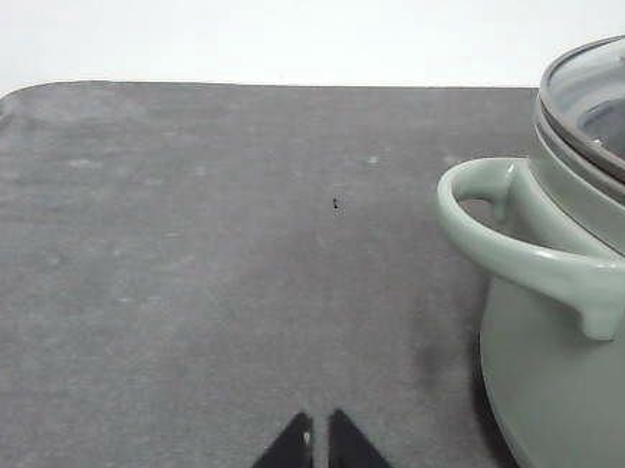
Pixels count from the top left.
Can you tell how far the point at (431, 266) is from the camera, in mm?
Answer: 404 millimetres
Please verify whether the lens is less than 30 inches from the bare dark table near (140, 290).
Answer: yes
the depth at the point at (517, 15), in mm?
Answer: 688 millimetres
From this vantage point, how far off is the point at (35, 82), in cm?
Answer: 75.0 centimetres
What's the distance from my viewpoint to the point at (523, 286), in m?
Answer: 0.174 metres
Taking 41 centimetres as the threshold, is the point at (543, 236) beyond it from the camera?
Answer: no
